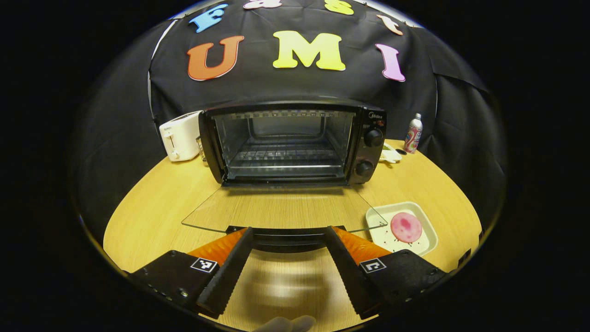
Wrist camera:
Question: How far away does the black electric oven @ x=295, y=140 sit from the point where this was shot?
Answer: approximately 40.3 cm

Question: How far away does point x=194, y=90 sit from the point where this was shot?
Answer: approximately 47.1 cm

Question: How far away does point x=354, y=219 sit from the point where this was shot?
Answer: approximately 21.7 cm

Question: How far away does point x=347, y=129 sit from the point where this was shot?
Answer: approximately 23.1 cm

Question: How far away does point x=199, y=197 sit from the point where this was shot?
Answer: approximately 26.0 cm

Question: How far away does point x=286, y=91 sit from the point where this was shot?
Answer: approximately 53.3 cm

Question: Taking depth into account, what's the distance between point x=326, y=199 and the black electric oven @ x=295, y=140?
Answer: approximately 21.7 cm

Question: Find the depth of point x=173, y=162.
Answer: approximately 38.9 cm

